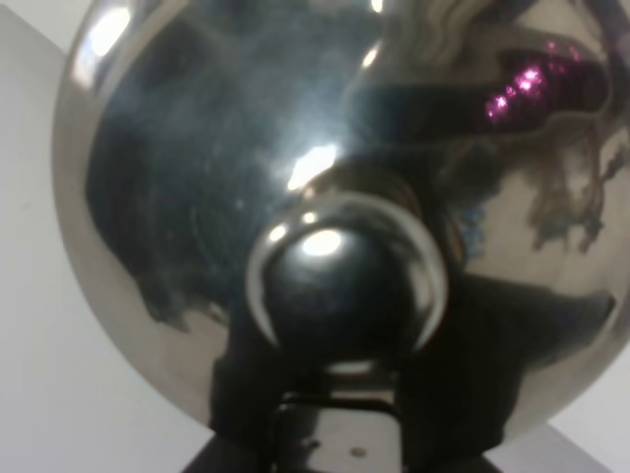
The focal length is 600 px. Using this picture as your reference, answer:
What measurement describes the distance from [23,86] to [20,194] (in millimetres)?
83

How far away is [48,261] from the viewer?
0.380m

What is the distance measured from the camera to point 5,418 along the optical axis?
13.50 inches

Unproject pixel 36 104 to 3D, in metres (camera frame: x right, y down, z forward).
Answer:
(-0.196, -0.094, 0.418)

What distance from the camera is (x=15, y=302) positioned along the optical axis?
36.6 cm

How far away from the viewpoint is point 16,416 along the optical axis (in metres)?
0.345

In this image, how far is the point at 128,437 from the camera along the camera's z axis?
35.4 cm

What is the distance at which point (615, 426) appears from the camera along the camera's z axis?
32.4 cm

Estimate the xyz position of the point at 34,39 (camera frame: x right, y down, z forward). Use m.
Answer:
(-0.194, -0.136, 0.409)

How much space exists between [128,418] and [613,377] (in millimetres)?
268

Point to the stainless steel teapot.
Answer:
[315, 176]

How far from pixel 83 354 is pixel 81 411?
33 mm

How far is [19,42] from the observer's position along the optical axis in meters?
0.416

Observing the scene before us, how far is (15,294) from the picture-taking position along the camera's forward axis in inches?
14.47

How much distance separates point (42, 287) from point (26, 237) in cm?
3.5
